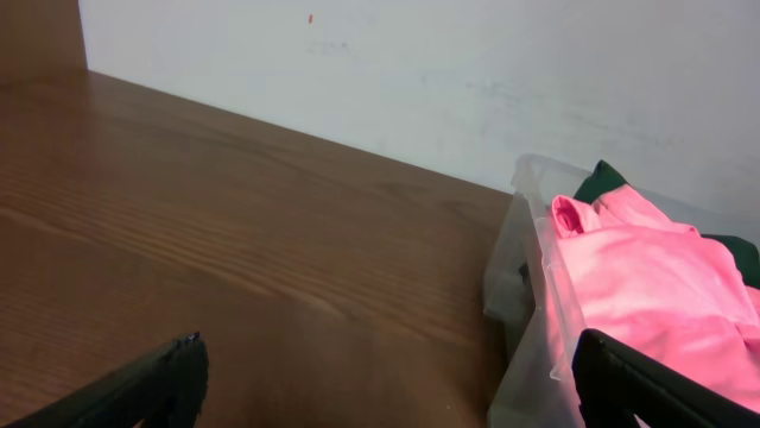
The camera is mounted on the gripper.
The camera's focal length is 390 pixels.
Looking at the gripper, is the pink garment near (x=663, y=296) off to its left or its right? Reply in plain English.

right

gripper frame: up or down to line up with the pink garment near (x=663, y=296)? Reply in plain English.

In the gripper's frame, the vertical direction toward the pink garment near (x=663, y=296) is down.

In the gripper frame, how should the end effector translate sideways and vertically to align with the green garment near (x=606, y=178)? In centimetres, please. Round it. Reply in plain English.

It's 20 cm right and 5 cm down in the gripper's frame.

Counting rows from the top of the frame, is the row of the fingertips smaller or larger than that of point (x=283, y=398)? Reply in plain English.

The row number is smaller for the fingertips.

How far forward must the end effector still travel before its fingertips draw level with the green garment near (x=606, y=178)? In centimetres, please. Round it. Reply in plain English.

24 cm or so.

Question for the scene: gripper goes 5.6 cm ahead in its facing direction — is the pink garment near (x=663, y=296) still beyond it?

Yes.

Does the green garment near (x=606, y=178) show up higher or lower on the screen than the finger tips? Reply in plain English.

In the camera image, the green garment near (x=606, y=178) appears higher than the finger tips.

